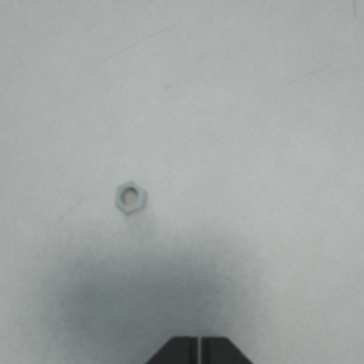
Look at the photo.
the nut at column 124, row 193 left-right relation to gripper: left
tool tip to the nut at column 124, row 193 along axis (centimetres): 4.1
